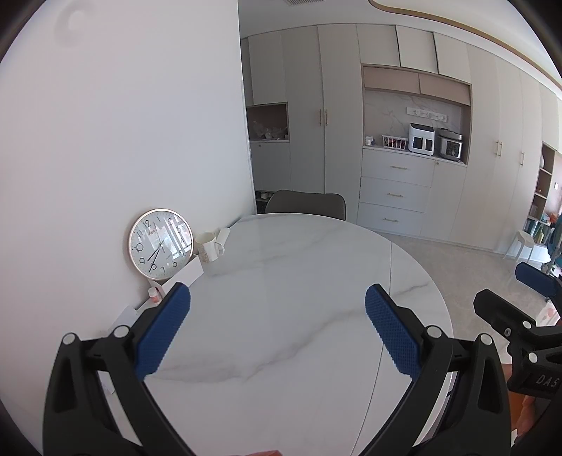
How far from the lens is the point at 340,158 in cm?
203.7

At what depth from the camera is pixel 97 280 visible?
1.610 ft

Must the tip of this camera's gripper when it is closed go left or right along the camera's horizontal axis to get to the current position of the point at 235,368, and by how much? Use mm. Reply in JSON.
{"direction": "left", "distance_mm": 100}

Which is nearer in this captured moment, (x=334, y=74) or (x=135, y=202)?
(x=135, y=202)

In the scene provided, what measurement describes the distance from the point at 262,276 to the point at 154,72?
32.45 inches

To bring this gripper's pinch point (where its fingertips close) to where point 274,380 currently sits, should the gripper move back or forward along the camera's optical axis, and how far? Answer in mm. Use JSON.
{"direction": "forward", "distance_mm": 297}

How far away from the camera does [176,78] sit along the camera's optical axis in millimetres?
578

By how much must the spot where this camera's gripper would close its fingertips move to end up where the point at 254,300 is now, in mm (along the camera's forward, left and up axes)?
(536, 64, -194)

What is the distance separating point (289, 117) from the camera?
2019 mm

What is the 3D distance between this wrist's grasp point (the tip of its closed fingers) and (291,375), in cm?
44.4

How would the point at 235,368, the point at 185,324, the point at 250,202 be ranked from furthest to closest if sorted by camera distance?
the point at 250,202, the point at 185,324, the point at 235,368

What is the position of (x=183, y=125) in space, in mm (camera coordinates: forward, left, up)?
(693, 342, 392)

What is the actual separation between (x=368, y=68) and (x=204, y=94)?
5.482 feet

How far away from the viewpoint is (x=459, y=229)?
1.734 m

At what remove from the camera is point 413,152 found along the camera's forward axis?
1690 millimetres

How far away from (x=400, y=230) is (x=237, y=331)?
7.136 ft

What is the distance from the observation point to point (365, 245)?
0.872 metres

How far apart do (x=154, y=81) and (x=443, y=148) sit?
7.557ft

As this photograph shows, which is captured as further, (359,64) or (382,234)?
(382,234)

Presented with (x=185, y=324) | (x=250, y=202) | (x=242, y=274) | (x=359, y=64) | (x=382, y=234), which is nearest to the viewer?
(x=185, y=324)

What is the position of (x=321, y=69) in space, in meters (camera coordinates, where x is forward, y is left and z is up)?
(1.605, -0.449, 1.528)

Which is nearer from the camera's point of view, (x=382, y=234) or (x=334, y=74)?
(x=334, y=74)

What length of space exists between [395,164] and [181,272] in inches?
80.20

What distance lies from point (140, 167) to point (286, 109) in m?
1.856

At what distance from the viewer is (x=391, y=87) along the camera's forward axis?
146.8 centimetres

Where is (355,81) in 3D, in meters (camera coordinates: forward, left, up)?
(1.549, -0.744, 1.369)

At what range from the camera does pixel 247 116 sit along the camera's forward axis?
92.06 inches
